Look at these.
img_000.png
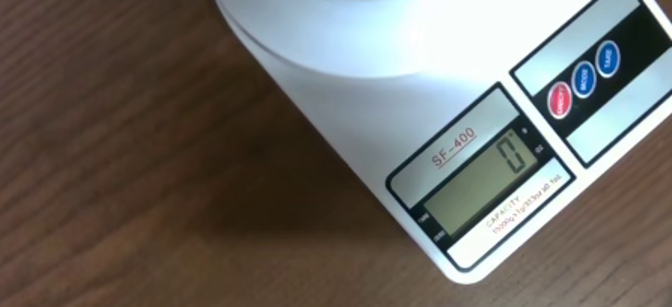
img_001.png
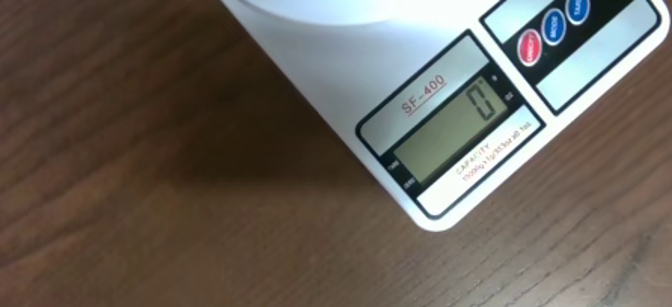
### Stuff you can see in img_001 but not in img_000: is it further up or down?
down

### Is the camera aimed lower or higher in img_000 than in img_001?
higher

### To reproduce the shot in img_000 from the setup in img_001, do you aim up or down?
up

